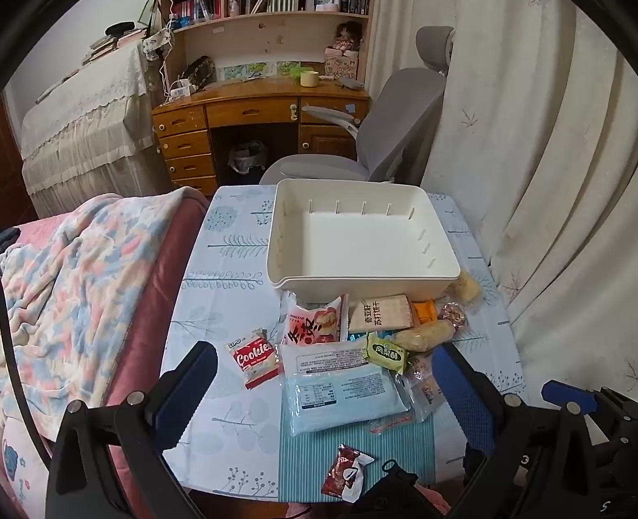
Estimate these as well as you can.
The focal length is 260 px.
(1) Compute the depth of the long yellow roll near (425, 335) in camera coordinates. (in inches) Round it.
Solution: Its depth is about 13 in.
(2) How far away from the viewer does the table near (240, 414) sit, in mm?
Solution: That's 308 mm.
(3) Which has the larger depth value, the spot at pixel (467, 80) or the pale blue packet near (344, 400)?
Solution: The spot at pixel (467, 80) lies farther out.
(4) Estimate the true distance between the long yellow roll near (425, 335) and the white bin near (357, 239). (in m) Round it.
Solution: Somewhere around 0.26 m.
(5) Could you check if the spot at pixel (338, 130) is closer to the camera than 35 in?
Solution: no
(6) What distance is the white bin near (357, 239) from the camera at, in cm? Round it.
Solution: Somewhere near 53 cm.
